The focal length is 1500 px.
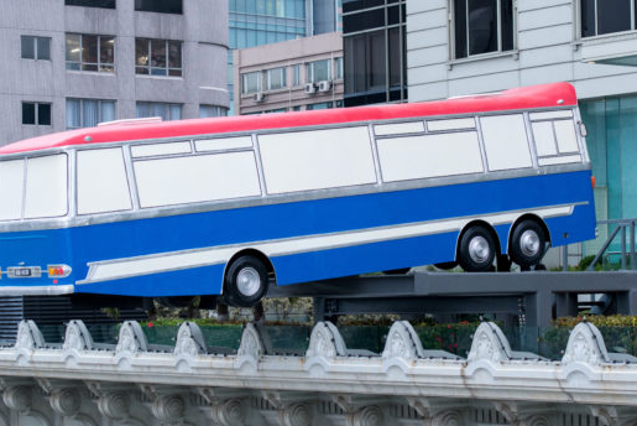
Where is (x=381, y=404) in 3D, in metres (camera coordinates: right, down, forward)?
(1.31, 3.96, 31.08)

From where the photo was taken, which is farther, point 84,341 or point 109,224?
point 84,341

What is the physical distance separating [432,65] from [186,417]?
15644 millimetres

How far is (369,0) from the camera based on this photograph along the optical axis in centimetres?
5729

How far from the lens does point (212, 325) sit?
35.4m

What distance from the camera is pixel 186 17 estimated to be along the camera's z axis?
75481 mm

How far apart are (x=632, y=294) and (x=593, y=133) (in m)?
12.9

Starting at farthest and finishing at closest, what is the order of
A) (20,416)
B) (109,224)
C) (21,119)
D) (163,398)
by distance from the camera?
1. (21,119)
2. (20,416)
3. (163,398)
4. (109,224)

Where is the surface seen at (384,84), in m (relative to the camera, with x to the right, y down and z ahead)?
(2.44, -4.76, 55.86)

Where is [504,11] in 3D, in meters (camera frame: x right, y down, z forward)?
(5.54, -6.00, 44.84)

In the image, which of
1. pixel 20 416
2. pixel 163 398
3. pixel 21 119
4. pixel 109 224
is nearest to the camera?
pixel 109 224

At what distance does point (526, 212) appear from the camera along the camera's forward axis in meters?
30.9

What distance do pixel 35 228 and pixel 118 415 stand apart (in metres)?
11.4

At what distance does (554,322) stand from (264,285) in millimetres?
5543

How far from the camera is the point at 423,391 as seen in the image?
27734 mm

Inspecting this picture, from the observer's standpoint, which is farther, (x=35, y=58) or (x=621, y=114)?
(x=35, y=58)

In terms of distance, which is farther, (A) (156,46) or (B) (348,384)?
(A) (156,46)

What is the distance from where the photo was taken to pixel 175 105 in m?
76.3

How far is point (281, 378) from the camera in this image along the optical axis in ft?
100

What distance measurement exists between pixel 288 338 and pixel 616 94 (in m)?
15.4

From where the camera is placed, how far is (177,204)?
2790cm

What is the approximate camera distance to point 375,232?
95.7 feet

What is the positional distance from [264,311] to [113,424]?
17.2 ft
